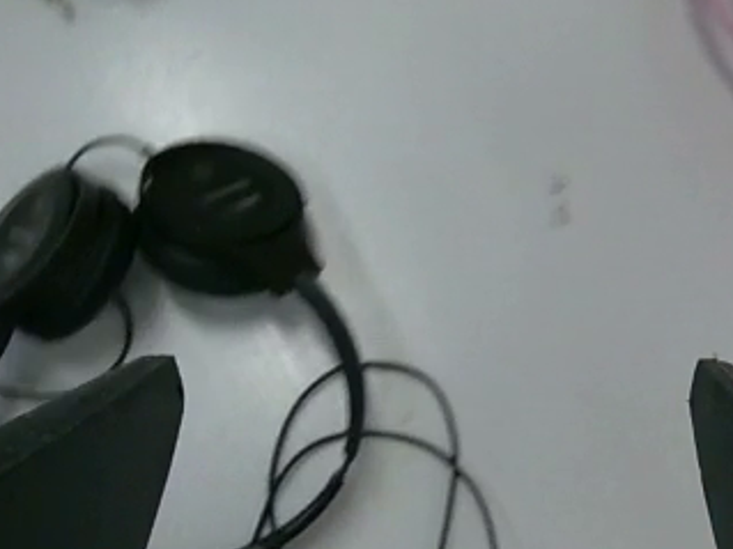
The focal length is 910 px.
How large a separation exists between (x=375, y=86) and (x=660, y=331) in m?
0.17

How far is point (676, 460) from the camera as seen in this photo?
38.7 cm

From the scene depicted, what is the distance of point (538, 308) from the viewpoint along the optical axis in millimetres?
402

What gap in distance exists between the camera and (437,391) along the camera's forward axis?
1.288 feet

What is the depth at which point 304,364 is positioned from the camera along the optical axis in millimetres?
395

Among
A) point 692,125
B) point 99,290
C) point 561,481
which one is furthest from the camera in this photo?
point 692,125

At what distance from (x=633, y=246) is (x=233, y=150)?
18.5cm

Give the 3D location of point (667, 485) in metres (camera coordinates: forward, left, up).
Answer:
(0.384, -0.132, -0.093)

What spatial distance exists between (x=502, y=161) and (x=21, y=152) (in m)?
0.21

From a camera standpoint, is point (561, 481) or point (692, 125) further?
point (692, 125)

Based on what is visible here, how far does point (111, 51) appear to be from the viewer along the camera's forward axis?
427 mm

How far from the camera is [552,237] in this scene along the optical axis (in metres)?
0.41

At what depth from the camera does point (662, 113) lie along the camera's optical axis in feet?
1.39

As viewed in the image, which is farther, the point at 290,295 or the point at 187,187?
the point at 290,295

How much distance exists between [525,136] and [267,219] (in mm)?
133

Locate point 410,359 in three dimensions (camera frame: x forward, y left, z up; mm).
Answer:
(396, -20, -37)

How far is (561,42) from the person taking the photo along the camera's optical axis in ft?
1.42

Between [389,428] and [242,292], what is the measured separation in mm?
86

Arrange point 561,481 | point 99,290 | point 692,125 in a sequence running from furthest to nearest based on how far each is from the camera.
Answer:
point 692,125 → point 561,481 → point 99,290

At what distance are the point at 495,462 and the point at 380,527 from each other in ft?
0.18

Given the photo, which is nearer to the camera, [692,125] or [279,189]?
[279,189]

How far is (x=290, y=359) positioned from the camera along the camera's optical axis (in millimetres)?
395

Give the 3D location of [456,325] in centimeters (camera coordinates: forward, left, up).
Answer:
(40.0, -4.0, -2.2)
